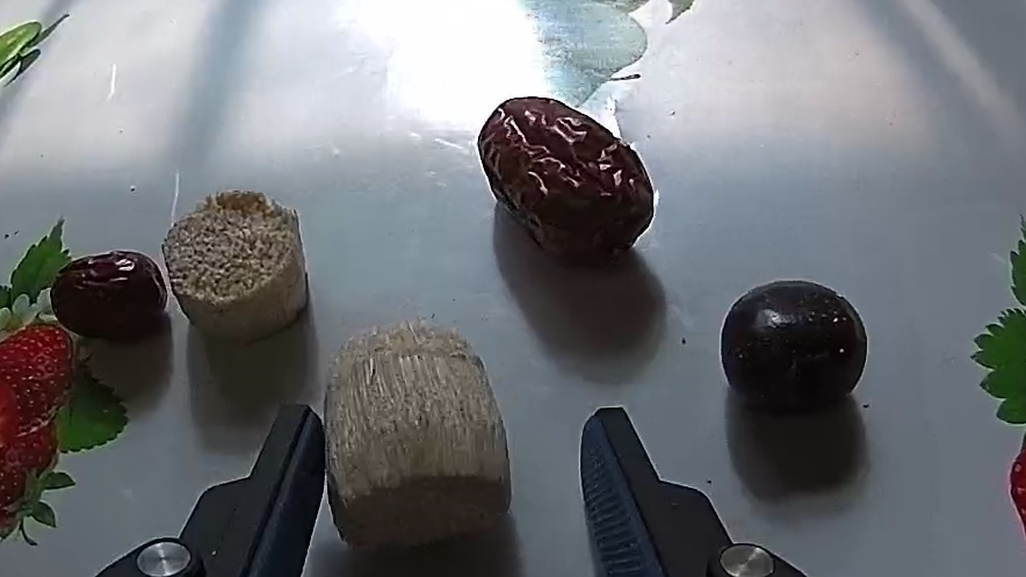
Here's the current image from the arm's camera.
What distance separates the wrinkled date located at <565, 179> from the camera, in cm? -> 13.9 centimetres.
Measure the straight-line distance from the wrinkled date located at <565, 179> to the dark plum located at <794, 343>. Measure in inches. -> 2.1 inches.
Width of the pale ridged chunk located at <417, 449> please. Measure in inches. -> 1.1 inches.
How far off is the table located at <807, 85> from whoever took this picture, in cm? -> 17.1 centimetres.
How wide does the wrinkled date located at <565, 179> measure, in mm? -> 27 millimetres.
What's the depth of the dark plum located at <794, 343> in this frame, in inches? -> 4.4 inches.
